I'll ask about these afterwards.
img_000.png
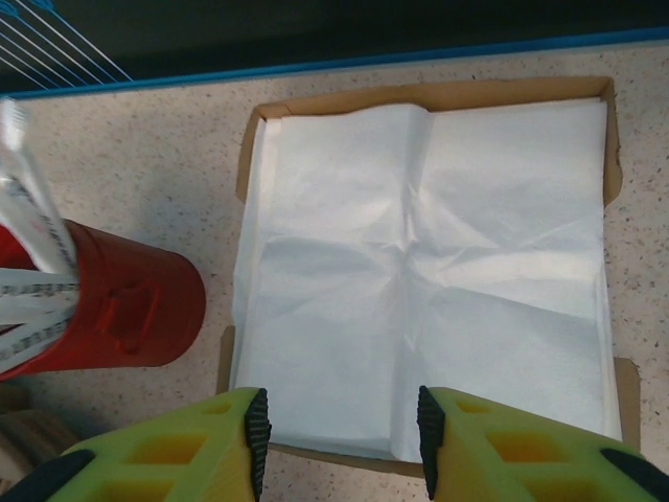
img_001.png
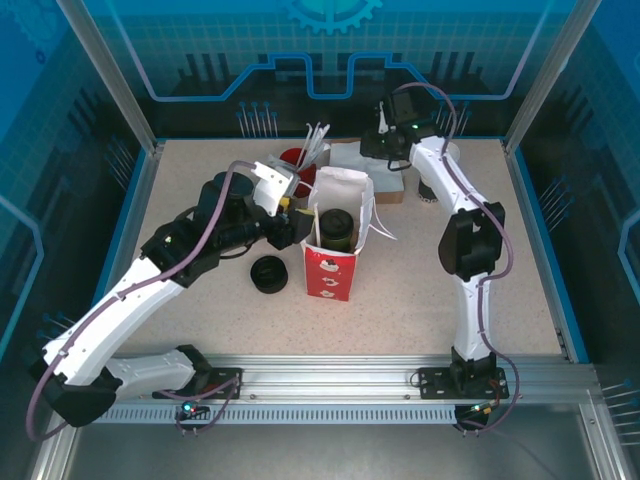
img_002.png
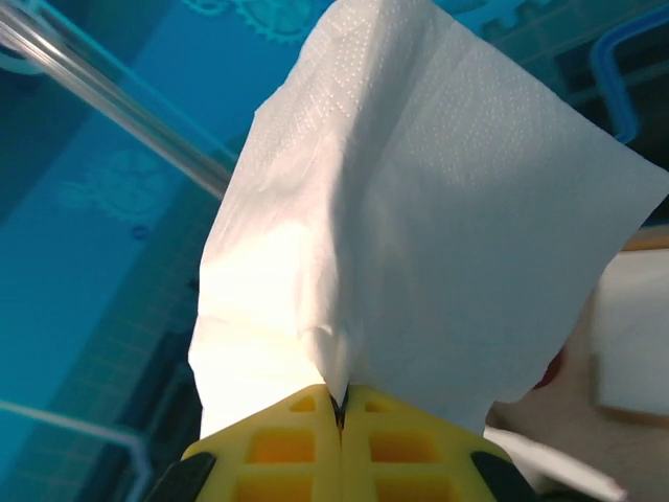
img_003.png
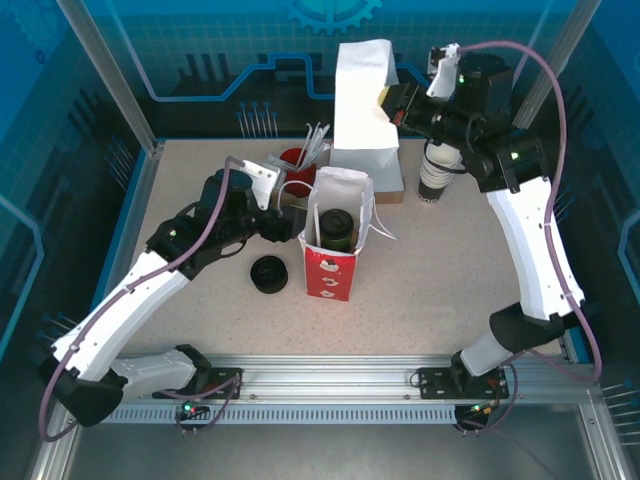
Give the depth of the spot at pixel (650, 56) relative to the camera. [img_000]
26.1 cm.
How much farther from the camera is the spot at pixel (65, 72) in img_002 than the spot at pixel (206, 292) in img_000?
35.0 cm.
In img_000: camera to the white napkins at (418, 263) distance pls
23.0 cm.
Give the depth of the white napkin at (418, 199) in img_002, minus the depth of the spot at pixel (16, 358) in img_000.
-7.5 cm.
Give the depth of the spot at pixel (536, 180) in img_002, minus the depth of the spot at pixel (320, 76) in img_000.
-20.9 cm.
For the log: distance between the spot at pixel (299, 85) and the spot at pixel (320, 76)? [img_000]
1.8 cm.
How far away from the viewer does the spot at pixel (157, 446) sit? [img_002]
72.9 cm.
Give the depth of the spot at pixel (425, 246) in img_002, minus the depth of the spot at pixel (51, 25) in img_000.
-22.7 cm.
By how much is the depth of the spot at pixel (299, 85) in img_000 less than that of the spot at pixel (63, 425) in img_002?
31.1 cm.
